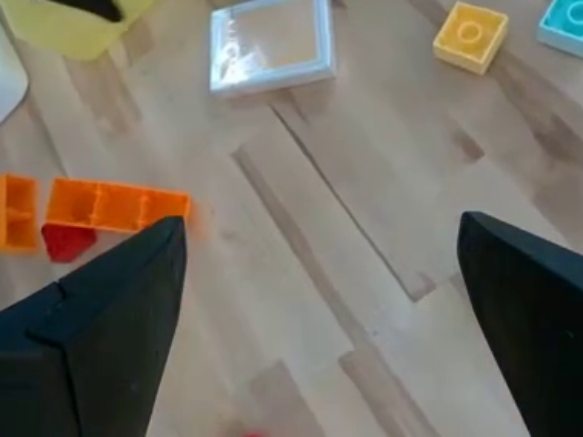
Q1. Need the farther of the red block located at column 69, row 239 and the yellow block located at column 474, row 30 from the camera.
A1. the red block

Q2. From this photo, how wide is the yellow block located at column 474, row 30?
A2. 4 centimetres

